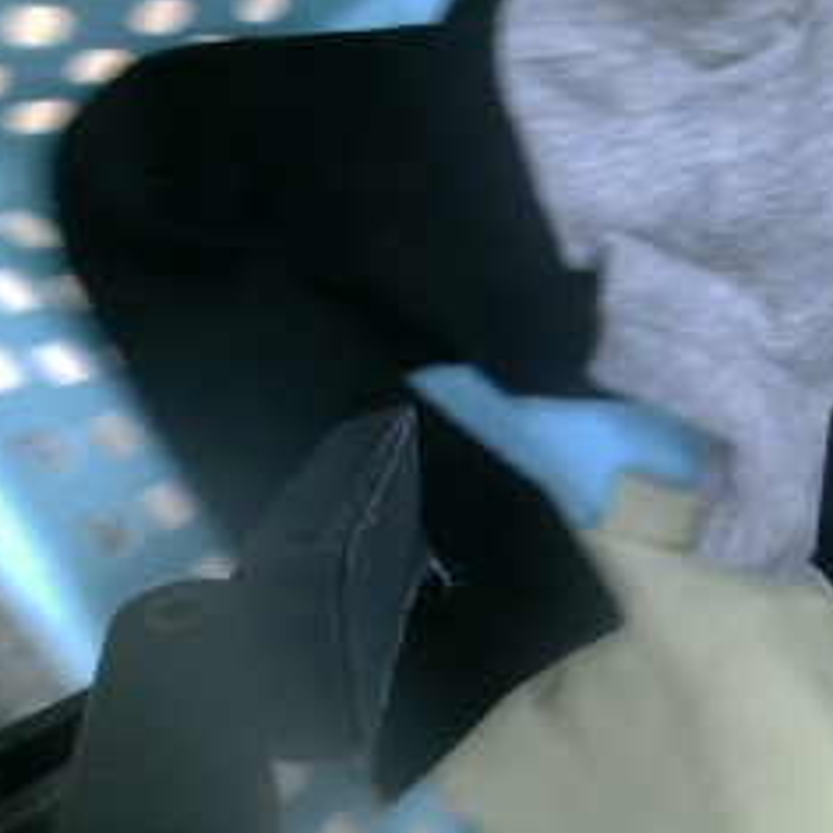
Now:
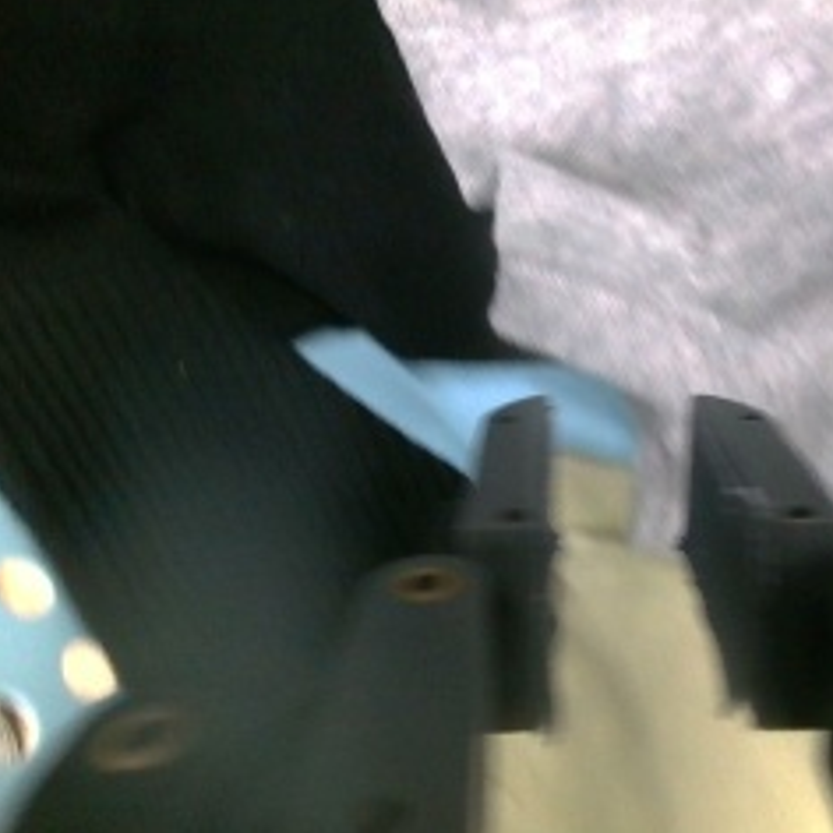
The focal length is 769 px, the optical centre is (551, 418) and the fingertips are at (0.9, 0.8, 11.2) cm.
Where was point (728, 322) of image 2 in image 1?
[792, 377]
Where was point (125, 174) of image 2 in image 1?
[275, 226]
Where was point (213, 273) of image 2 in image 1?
[345, 312]
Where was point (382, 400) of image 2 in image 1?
[482, 426]
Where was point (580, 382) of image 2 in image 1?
[656, 418]
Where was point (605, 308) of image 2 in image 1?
[692, 363]
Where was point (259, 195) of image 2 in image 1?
[387, 246]
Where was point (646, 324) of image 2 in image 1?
[725, 376]
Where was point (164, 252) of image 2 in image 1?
[305, 292]
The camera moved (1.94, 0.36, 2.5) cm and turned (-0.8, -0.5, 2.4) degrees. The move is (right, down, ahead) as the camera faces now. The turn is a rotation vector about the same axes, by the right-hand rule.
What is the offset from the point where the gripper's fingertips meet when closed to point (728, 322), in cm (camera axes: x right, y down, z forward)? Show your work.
In image 1: (792, 377)
Lens distortion: small
Corrected for the turn = (792, 377) rotated by (0.8, 0.5, -2.4) degrees = (797, 356)
Shift in x = 797 - 728 = 69 px
Pixels from centre = 797 - 551 = 246 px
Depth = (focal length · move right - pixels from centre · move ahead) / shift = (769 · 1.94 - 246 · 2.5) / 69 = (1491.86 - 615) / 69 = 876.86 / 69 = 12.7 cm
Right of the camera = (x - centre x) · depth / focal length = (728 - 551) · 12.7 / 769 = 2.9 cm
Down from the camera = (y - centre y) · depth / focal length = (322 - 418) · 12.7 / 769 = -1.6 cm
From the fingertips = (right, down, depth) - fingertips = (2.9, -1.6, 12.7) - (0.9, 0.8, 11.2) = (2.0, -2.4, 1.5) cm
Between the fingers? no
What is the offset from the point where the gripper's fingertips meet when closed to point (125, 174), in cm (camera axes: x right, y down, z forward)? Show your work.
In image 1: (275, 226)
Lens distortion: small
Corrected for the turn = (275, 226) rotated by (0.8, 0.5, -2.4) degrees = (274, 227)
Shift in x = 274 - 125 = 149 px
Pixels from centre = 274 - 551 = -277 px
Depth = (focal length · move right - pixels from centre · move ahead) / shift = (769 · 1.94 - (-277) · 2.5) / 149 = (1491.86 - (-692.5)) / 149 = 2184.36 / 149 = 14.7 cm
Right of the camera = (x - centre x) · depth / focal length = (125 - 551) · 14.7 / 769 = -8.1 cm
Down from the camera = (y - centre y) · depth / focal length = (174 - 418) · 14.7 / 769 = -4.7 cm
From the fingertips = (right, down, depth) - fingertips = (-8.1, -4.7, 14.7) - (0.9, 0.8, 11.2) = (-9.0, -5.5, 3.5) cm
Between the fingers? no
